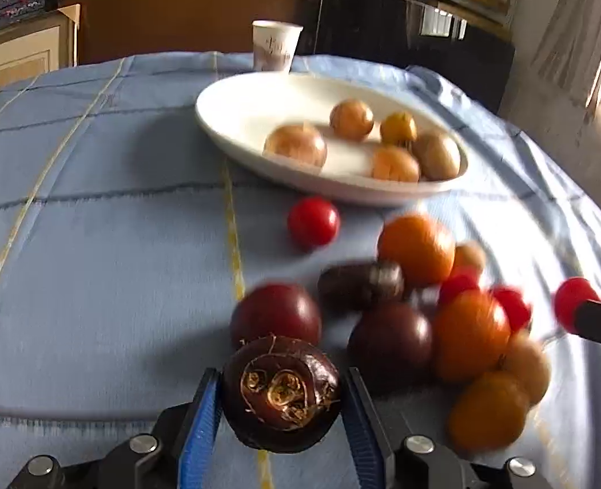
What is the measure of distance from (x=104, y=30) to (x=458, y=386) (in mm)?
1395

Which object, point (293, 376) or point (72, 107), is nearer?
point (293, 376)

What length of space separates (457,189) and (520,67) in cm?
159.1

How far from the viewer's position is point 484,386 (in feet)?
0.44

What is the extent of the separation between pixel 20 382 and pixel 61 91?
1.472 ft

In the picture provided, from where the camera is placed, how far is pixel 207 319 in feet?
0.56

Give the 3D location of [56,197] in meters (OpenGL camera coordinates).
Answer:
(-0.184, 0.042, -0.220)

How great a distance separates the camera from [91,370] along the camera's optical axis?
0.14 meters

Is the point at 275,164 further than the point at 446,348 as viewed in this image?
Yes

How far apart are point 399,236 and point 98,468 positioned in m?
0.17

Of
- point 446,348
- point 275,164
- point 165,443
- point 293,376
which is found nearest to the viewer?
point 165,443

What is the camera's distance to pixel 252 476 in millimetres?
116

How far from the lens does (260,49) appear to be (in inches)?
18.19

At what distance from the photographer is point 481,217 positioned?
299mm

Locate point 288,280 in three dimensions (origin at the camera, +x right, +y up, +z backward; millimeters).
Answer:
(-7, -20, -198)

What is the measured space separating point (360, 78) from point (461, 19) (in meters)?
1.10

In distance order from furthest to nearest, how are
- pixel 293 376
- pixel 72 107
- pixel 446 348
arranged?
pixel 72 107
pixel 446 348
pixel 293 376

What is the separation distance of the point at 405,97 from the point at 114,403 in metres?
0.60

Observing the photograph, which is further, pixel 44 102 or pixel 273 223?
pixel 44 102

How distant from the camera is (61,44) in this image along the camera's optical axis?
2.849ft

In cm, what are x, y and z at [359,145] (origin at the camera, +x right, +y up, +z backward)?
(5.9, 9.9, -34.0)

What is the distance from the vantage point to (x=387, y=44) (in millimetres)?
1203

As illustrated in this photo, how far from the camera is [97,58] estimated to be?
99.4 cm
